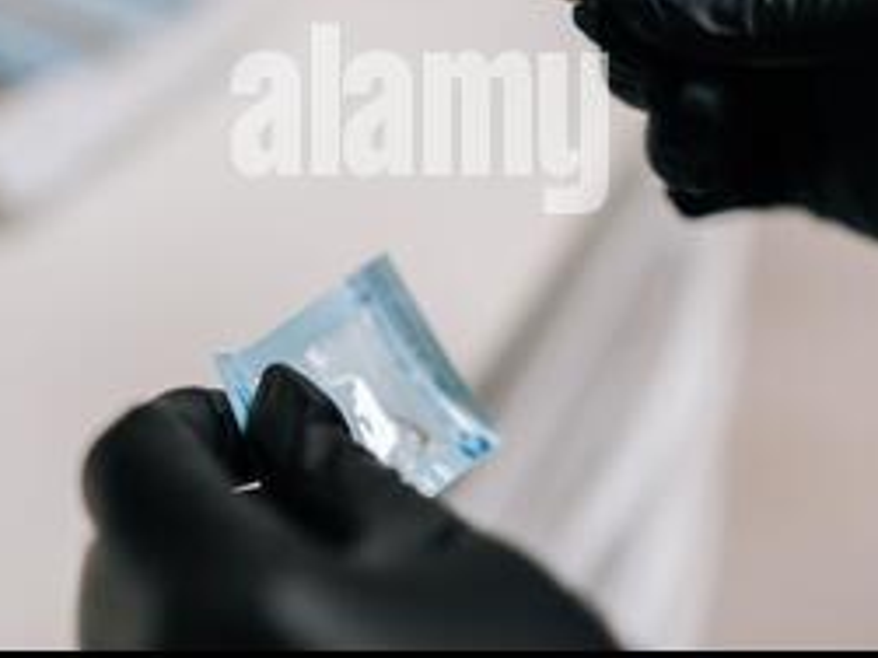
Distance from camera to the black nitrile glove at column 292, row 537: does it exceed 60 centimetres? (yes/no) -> no
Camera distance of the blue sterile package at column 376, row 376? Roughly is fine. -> I'd estimate 44 centimetres.
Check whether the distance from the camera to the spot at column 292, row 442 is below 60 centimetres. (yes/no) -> yes
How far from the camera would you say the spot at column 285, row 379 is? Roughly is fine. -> The depth is 42 centimetres.
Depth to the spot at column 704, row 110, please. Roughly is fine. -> The camera is 49 centimetres from the spot at column 704, row 110.
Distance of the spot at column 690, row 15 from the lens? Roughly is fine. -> Its depth is about 45 centimetres.
